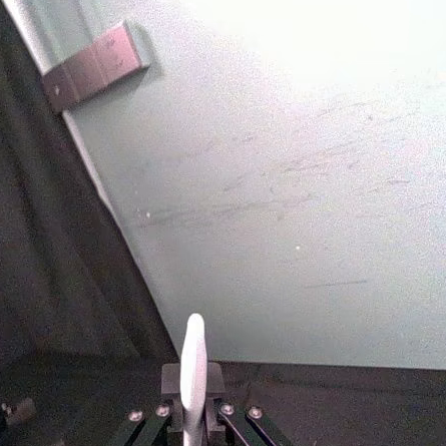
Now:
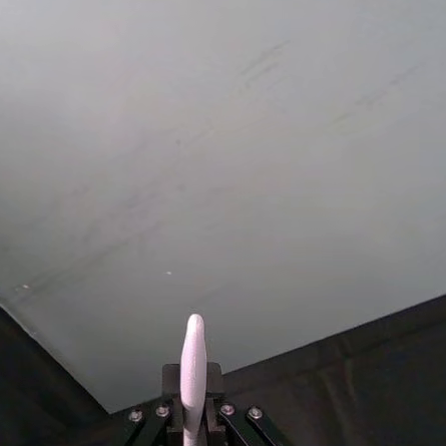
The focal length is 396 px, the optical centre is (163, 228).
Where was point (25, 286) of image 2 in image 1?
[148, 214]
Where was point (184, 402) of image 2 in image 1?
moved
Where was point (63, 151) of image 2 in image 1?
[240, 94]
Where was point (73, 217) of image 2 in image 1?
[223, 163]
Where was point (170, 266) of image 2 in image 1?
[303, 242]
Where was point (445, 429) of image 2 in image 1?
out of view
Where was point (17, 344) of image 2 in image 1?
[123, 264]
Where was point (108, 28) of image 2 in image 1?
out of view
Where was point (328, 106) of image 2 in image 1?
out of view
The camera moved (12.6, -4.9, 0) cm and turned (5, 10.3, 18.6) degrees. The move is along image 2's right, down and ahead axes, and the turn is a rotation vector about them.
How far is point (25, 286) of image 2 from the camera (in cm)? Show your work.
In image 1: (148, 214)
Lens distortion: small
With the camera's turn undone = (148, 214) rotated by (-5, -10.3, -18.6) degrees = (78, 265)
Shift in x = 78 − 25 = 53 px
Pixels from centre = 78 − 163 = -85 px
Depth = (focal length × move right − pixels from centre × move ahead) ÷ shift = (396 × 12.6 − (-85) × 0) ÷ 53 = (4989.6 − 0) ÷ 53 = 4989.6 ÷ 53 = 94.1 cm
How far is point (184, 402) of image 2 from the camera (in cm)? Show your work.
In image 1: it moved, so can't triangulate
Estimated depth ≈ 13.9 cm
